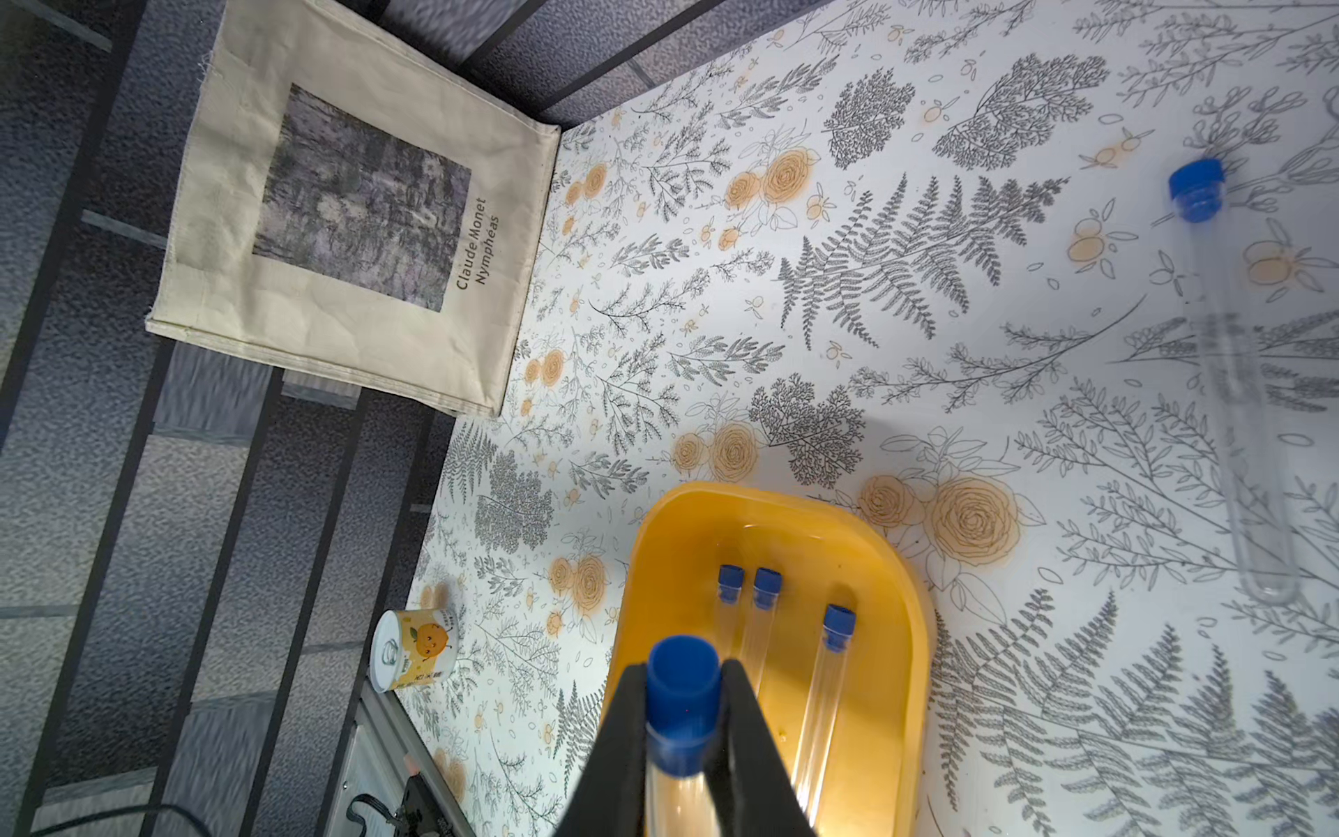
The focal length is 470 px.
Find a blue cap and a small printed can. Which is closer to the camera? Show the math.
Blue cap: pixel (685, 664), depth ≈ 8.6 cm
Small printed can: pixel (415, 640), depth ≈ 49.0 cm
Compare the depths: 8.6 < 49.0
Closer to the camera: blue cap
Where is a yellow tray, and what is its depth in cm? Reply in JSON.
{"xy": [713, 524], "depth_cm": 29.8}
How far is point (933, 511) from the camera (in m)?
0.24
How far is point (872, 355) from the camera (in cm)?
27.8
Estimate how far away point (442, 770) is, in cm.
49.3
